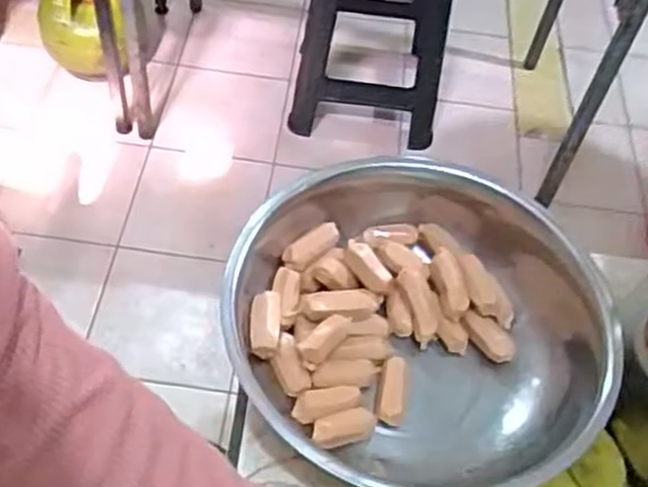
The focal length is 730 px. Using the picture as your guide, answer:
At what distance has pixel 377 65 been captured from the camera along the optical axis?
2.030m

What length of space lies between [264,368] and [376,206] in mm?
190

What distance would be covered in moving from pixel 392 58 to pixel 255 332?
1.674 metres

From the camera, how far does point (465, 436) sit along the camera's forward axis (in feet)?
1.683

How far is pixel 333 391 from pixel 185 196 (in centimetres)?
134.1

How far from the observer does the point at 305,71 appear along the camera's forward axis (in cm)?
182.0

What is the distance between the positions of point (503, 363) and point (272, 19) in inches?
70.51

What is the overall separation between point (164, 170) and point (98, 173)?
160 millimetres

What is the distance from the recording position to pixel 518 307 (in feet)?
1.956

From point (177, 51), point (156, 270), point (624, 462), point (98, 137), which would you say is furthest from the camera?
point (177, 51)

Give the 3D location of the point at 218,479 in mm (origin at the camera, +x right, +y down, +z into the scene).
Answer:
(-47, 106, 325)

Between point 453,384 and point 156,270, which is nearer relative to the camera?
point 453,384

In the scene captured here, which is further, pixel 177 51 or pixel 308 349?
pixel 177 51

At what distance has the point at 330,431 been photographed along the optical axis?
48.9 cm

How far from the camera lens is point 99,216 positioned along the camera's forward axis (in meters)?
1.731

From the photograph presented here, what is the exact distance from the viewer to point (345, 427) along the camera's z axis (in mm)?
494

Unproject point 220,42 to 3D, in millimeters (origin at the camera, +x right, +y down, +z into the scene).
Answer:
(-292, -563, 2059)

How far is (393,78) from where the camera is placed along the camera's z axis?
196.9cm

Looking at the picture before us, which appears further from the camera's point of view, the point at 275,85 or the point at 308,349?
the point at 275,85

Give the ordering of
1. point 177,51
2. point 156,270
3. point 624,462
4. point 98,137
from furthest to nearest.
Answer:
1. point 177,51
2. point 98,137
3. point 156,270
4. point 624,462

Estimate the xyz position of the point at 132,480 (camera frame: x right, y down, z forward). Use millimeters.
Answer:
(-79, 98, 299)

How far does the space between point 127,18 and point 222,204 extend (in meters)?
0.478

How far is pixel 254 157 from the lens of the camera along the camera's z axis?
186.8 cm
